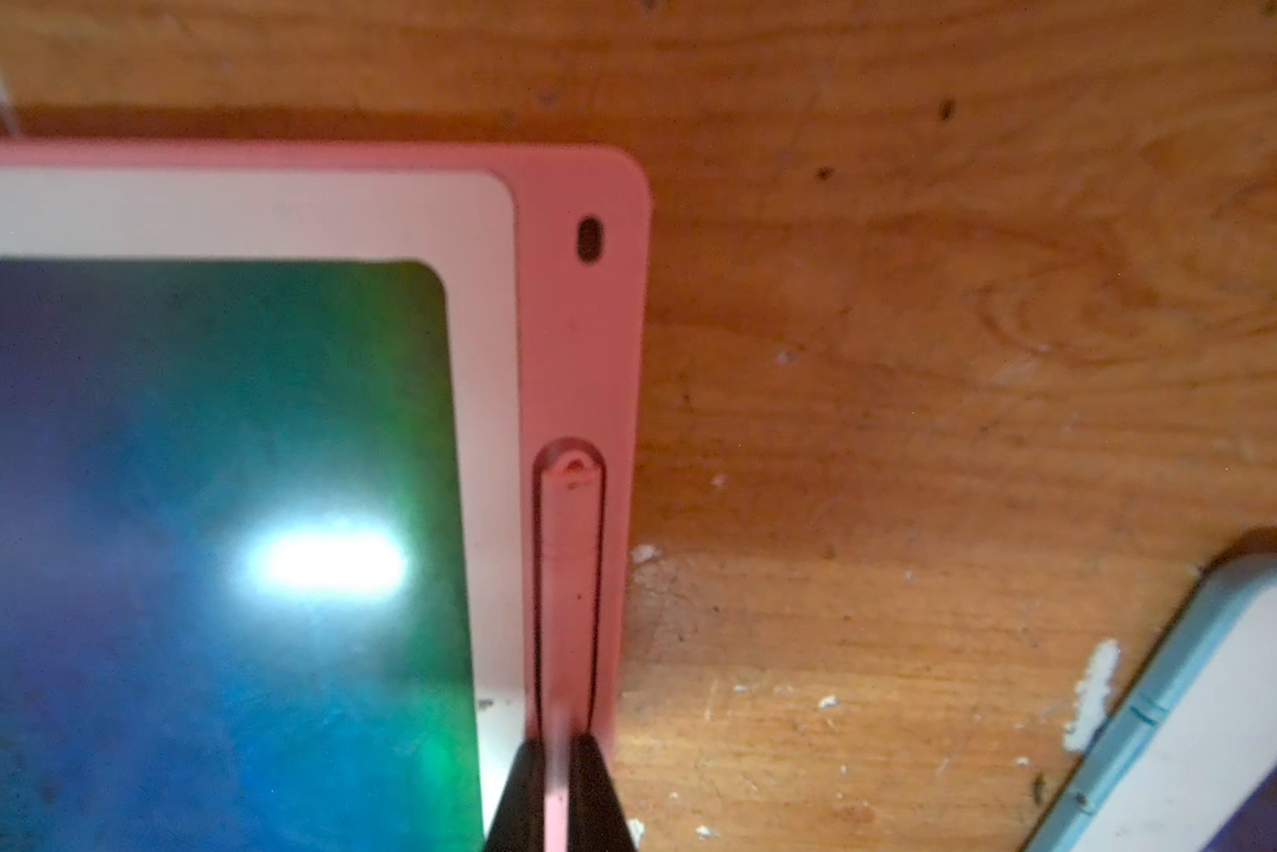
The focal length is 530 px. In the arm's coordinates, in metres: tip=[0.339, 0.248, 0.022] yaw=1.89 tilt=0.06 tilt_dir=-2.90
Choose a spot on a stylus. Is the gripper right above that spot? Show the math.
Stylus: pixel (568, 576)
Where the gripper would land: (566, 760)
Offset right in the image ≈ 0.000 m
Offset up in the image ≈ 0.037 m
Image right, in the arm's axes = (cos(yaw), sin(yaw)) = (cos(1.89), sin(1.89)) = (-0.314, 0.949)
Image up, in the arm's axes = (-sin(yaw), cos(yaw)) = (-0.949, -0.314)
Move = offset right × image right + offset up × image up = 0.000 × (-0.314, 0.949) + 0.037 × (-0.949, -0.314) = (-0.035, -0.012) m
New position = tip + move = (0.339, 0.248) + (-0.035, -0.012) = (0.304, 0.236) m
Distance to move = √((-0.035)² + (-0.012)²) = 0.037 m
Lined up (within 0.02 m)? 0.037 ≥ 0.02, so no
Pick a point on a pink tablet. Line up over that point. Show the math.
Pink tablet: pixel (579, 331)
Where the gripper would land: (566, 760)
Offset right in the image ≈ 0.001 m
Offset up in the image ≈ 0.072 m
Image right, in the arm's axes = (cos(yaw), sin(yaw)) = (cos(1.89), sin(1.89)) = (-0.314, 0.949)
Image up, in the arm's axes = (-sin(yaw), cos(yaw)) = (-0.949, -0.314)
Move = offset right × image right + offset up × image up = 0.001 × (-0.314, 0.949) + 0.072 × (-0.949, -0.314) = (-0.069, -0.022) m
New position = tip + move = (0.339, 0.248) + (-0.069, -0.022) = (0.270, 0.226) m
Distance to move = √((-0.069)² + (-0.022)²) = 0.072 m
Lined up to begin with (within 0.02 m)? 0.072 ≥ 0.02, so no
